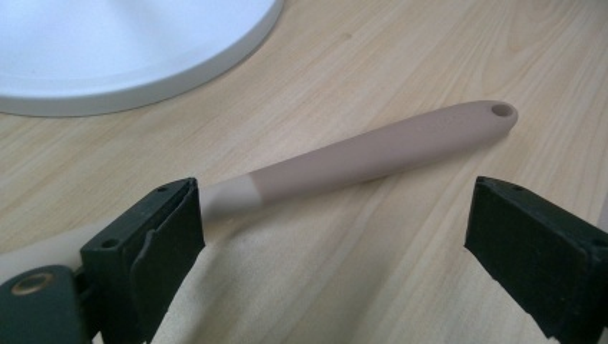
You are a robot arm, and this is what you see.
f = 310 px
**What's the length of the vector from the utensil at (380, 151) to the spot at (39, 66)?
1: 325 mm
2: 681 mm
3: 155 mm
4: 1424 mm**
3: 155 mm

**How far away from the viewer does the utensil at (380, 151) sit?
1: 258 mm
2: 131 mm**
2: 131 mm

**If I'm looking through this camera, how far away is the spot at (79, 95)?
1: 71 mm
2: 132 mm**
2: 132 mm

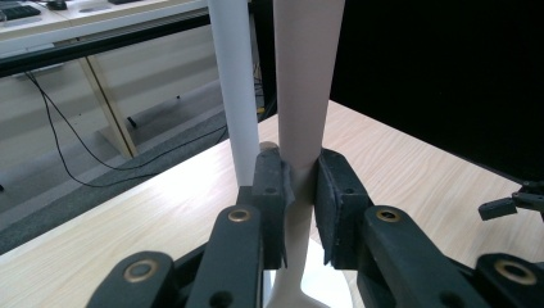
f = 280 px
**What's the length of the vector from the spot at (51, 53) to the white pole at (234, 90)?
1: 931 mm
2: 323 mm
3: 190 mm
4: 549 mm**
1: 931 mm

**How far away from the viewer does the spot at (463, 198) sit?
1: 755 mm
2: 462 mm**
2: 462 mm

**If I'm looking through this camera, how far away is the spot at (354, 220)?
1: 77 mm
2: 147 mm**
1: 77 mm

